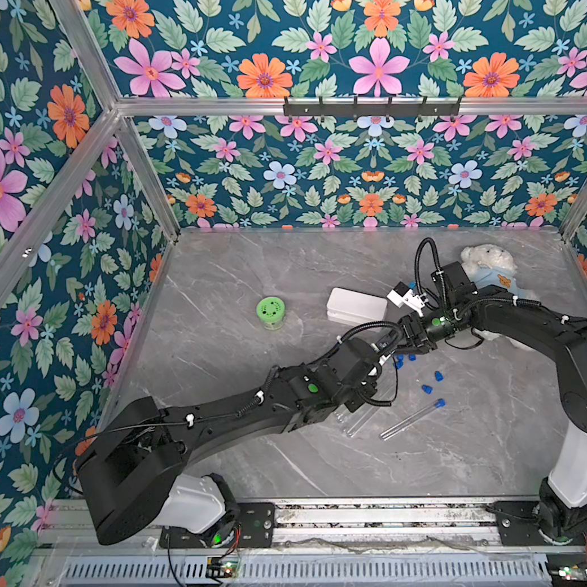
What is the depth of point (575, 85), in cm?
93.3
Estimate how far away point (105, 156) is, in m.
0.95
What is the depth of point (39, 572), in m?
0.72
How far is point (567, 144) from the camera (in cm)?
104.9
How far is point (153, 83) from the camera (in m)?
0.92
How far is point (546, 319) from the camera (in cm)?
58.1
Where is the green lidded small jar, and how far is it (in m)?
(270, 310), 0.993 m
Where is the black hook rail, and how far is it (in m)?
(355, 108), 0.938 m
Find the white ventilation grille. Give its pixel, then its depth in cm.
(398, 569), 71.4 cm
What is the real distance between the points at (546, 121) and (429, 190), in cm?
32.8
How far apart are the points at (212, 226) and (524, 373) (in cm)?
95.2
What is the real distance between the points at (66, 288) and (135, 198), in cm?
33.7
